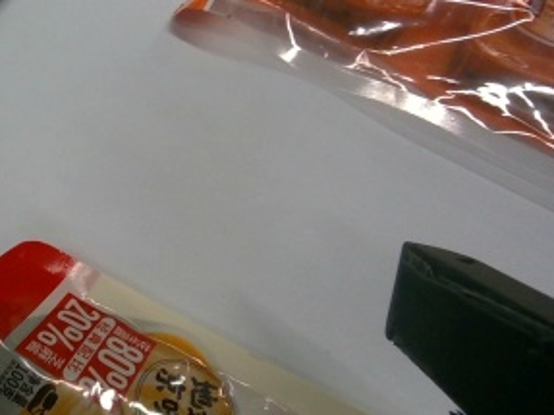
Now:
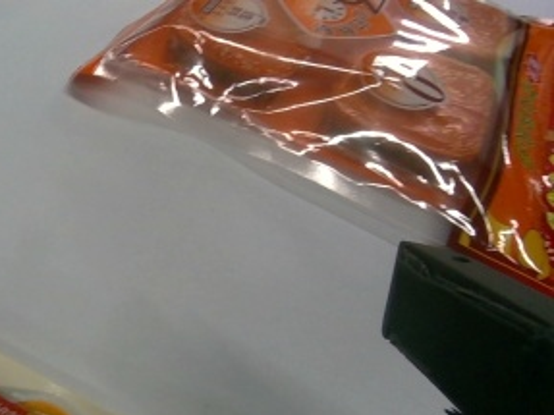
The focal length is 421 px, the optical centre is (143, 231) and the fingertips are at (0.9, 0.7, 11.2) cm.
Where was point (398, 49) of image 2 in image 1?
out of view
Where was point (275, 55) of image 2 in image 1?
out of view
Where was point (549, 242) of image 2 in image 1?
out of view
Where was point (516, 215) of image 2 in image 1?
out of view
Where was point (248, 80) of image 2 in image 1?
[372, 17]
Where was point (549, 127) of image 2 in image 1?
out of view
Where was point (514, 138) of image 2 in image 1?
out of view
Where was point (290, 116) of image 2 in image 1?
[417, 57]
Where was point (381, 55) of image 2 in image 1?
out of view
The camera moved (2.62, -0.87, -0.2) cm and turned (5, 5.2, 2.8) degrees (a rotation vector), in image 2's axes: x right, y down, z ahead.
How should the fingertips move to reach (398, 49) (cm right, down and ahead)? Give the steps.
In image 1: out of view, so can't triangulate
Depth ≈ 18.7 cm
Right of the camera = (x − centre x) × depth ÷ focal length = (398 − 143) × 18.7 ÷ 421 = 11.3 cm
Down from the camera = (y − centre y) × depth ÷ focal length = (49 − 231) × 18.7 ÷ 421 = -8.1 cm
Offset = (right, down, depth) − fingertips = (11.3, -8.1, 18.7) − (0.9, 0.7, 11.2) = (10.4, -8.8, 7.5) cm
Between the fingers? no
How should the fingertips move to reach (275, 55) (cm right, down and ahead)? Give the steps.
In image 1: out of view, so can't triangulate
Depth ≈ 18.7 cm
Right of the camera = (x − centre x) × depth ÷ focal length = (275 − 143) × 18.7 ÷ 421 = 5.9 cm
Down from the camera = (y − centre y) × depth ÷ focal length = (55 − 231) × 18.7 ÷ 421 = -7.8 cm
Offset = (right, down, depth) − fingertips = (5.9, -7.8, 18.7) − (0.9, 0.7, 11.2) = (5.0, -8.5, 7.5) cm
Between the fingers? no
